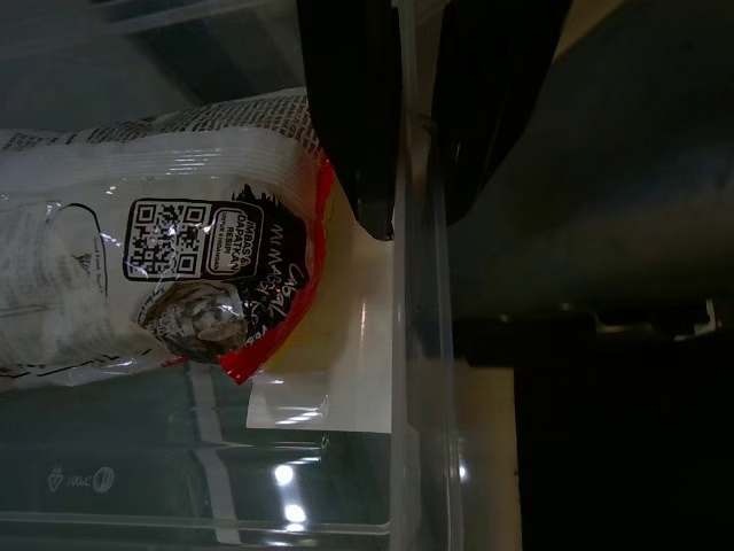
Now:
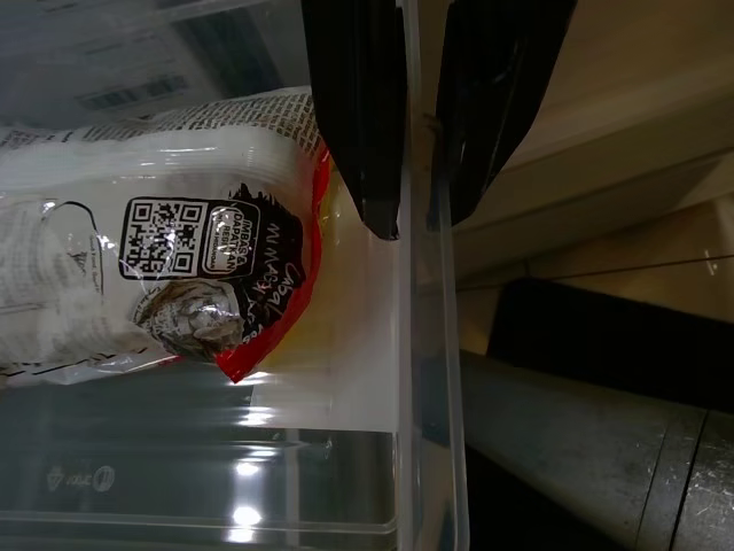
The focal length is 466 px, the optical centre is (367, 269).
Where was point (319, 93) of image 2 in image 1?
on the gripper
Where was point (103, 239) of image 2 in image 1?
moved
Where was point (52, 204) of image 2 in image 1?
moved
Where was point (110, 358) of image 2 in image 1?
moved
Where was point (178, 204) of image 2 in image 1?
moved
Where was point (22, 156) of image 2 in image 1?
moved
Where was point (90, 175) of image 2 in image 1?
moved
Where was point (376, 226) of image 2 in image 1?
on the gripper
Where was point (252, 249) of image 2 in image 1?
moved
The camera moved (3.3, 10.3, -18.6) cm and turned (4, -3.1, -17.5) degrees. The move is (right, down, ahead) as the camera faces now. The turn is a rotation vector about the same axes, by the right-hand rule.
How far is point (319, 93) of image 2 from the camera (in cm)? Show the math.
Match in image 1: it moves with the camera, so can't triangulate
Depth ~ 7.3 cm
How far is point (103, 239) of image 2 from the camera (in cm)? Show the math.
Match in image 1: it moved, so can't triangulate
Depth ~ 10.8 cm
